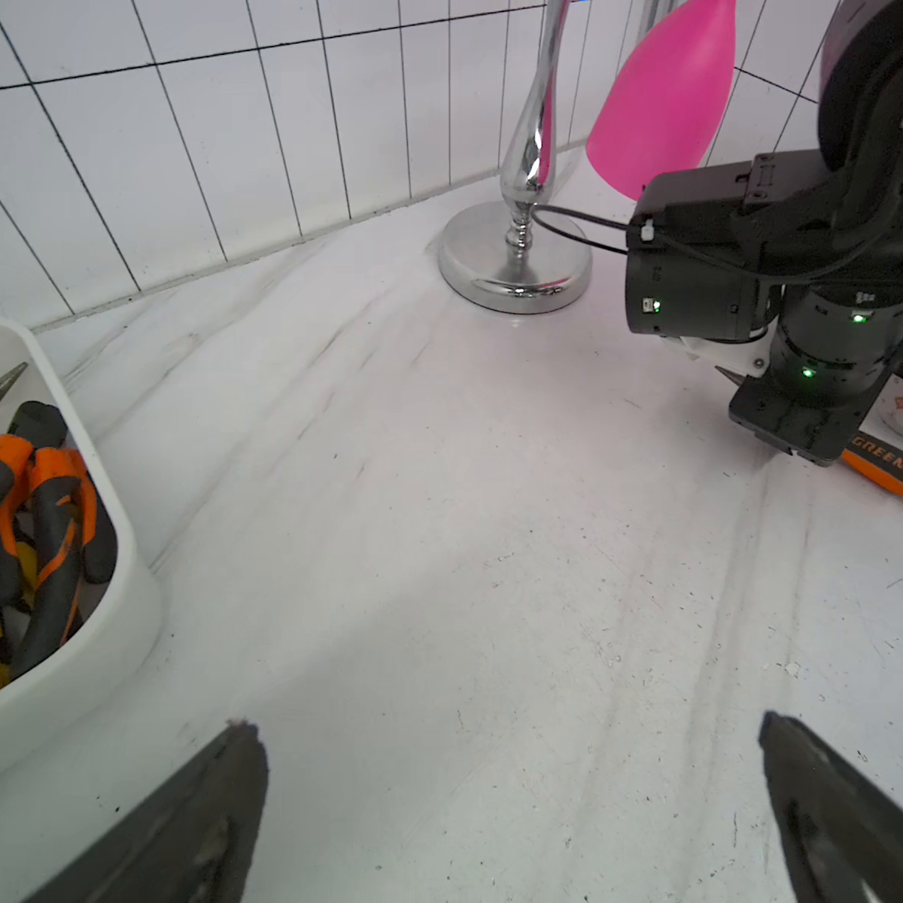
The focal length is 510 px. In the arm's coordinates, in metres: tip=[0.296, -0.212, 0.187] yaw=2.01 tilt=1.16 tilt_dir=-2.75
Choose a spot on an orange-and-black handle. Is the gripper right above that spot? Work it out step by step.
Orange-and-black handle: at (55, 484)
Going straight down, the gripper lands at: (460, 831)
Offset right in the image ≈ -0.214 m
Offset up in the image ≈ 0.132 m
Image right, in the arm's axes = (cos(yaw), sin(yaw)) = (cos(2.01), sin(2.01)) = (-0.425, 0.905)
Image up, in the arm's axes = (-sin(yaw), cos(yaw)) = (-0.905, -0.425)
Move = offset right × image right + offset up × image up = -0.214 × (-0.425, 0.905) + 0.132 × (-0.905, -0.425) = (-0.029, -0.250) m
Goal = tip + move = (0.296, -0.212) + (-0.029, -0.250) = (0.267, -0.462) m
Distance to move = √((-0.029)² + (-0.250)²) = 0.252 m
Lined up (within 0.02 m)? 0.252 ≥ 0.02, so no
